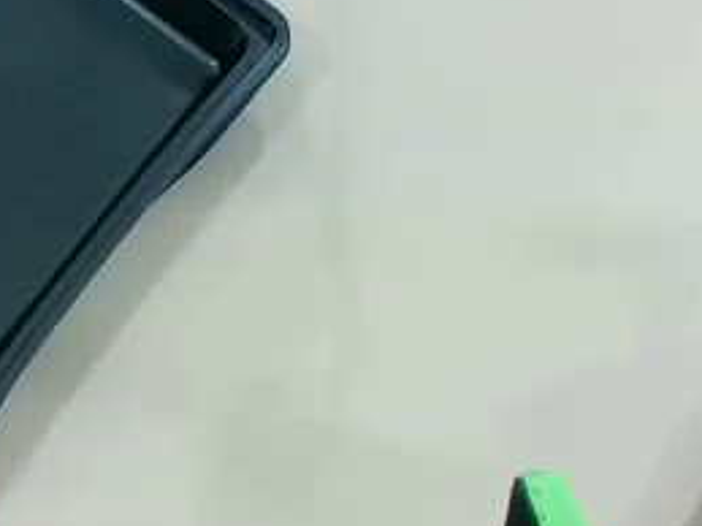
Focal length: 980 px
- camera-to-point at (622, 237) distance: 30.6 centimeters.
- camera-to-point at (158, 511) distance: 25.8 centimeters.
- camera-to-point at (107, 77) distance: 26.6 centimeters.
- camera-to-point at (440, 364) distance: 28.5 centimeters.
